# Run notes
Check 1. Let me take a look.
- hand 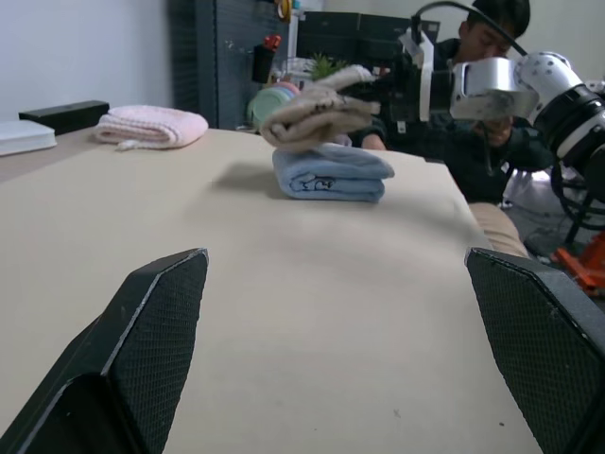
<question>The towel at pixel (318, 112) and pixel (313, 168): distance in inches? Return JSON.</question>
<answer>{"estimate_in": 2.7}</answer>
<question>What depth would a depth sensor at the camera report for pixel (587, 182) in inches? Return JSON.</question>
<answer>{"estimate_in": 14.1}</answer>
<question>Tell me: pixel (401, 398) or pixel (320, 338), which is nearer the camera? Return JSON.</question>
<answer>{"estimate": "pixel (401, 398)"}</answer>
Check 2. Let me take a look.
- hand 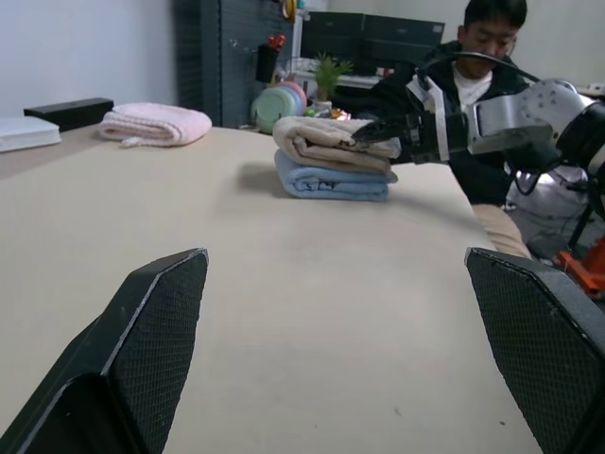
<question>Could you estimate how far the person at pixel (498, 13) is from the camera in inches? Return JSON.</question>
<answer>{"estimate_in": 34.3}</answer>
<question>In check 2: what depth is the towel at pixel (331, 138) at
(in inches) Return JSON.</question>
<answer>{"estimate_in": 18.6}</answer>
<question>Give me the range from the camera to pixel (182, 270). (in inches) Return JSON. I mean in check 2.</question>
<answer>{"estimate_in": 3.4}</answer>
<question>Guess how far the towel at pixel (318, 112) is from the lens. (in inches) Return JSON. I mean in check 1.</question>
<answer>{"estimate_in": 17.8}</answer>
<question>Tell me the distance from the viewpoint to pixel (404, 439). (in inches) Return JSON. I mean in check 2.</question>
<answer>{"estimate_in": 7.6}</answer>
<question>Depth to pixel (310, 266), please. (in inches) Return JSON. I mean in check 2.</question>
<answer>{"estimate_in": 13.2}</answer>
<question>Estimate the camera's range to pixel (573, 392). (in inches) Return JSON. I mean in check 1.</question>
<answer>{"estimate_in": 2.4}</answer>
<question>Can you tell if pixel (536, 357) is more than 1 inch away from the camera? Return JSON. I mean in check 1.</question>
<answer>{"estimate": true}</answer>
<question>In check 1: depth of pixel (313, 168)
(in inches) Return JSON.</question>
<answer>{"estimate_in": 18.7}</answer>
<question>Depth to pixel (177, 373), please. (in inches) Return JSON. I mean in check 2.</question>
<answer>{"estimate_in": 3.1}</answer>
